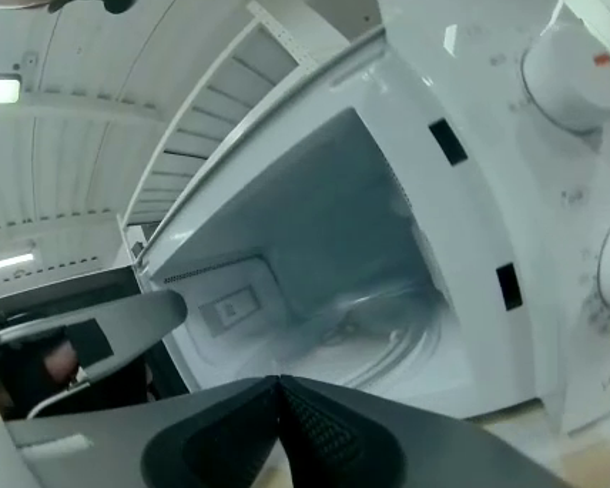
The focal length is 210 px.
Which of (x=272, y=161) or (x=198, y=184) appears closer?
(x=272, y=161)

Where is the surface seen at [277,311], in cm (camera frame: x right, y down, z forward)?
(-5.6, 13.6, 41.7)

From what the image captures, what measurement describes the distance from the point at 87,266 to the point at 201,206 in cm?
494.1

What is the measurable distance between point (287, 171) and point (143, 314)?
5.11 inches

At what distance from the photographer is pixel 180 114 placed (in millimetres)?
996

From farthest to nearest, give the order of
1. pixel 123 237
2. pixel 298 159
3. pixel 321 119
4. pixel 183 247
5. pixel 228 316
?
pixel 123 237 > pixel 228 316 > pixel 183 247 > pixel 298 159 > pixel 321 119

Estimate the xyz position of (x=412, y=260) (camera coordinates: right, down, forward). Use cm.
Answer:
(17.6, 2.4, 33.6)

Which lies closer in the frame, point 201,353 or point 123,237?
point 201,353

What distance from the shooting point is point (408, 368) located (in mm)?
144

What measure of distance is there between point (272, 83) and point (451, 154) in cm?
141.1

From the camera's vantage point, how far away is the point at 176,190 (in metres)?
1.609

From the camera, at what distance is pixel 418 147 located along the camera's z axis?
0.336 ft

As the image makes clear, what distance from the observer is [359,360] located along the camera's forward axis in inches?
7.75

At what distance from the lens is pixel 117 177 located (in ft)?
7.096

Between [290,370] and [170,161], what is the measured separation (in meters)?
1.539

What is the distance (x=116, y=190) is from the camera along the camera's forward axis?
2.319 m

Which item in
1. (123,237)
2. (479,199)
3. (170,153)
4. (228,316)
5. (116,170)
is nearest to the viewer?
(479,199)

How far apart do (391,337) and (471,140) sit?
0.196 meters

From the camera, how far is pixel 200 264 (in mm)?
300

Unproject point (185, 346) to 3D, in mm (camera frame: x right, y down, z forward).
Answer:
(-147, 124, 223)

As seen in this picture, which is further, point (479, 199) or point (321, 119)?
point (321, 119)

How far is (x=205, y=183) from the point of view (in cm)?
16.1

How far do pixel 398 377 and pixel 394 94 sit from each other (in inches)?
7.24
